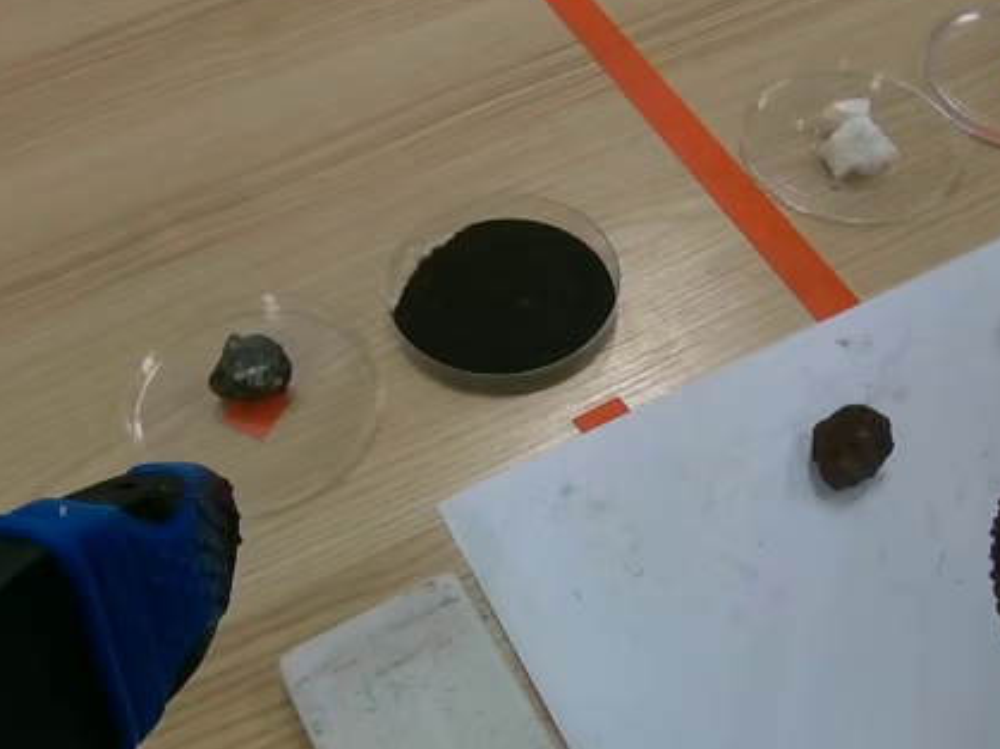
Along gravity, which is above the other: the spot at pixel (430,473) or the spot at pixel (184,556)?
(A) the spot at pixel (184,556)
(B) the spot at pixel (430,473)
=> A
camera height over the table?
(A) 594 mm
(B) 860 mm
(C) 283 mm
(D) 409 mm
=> C
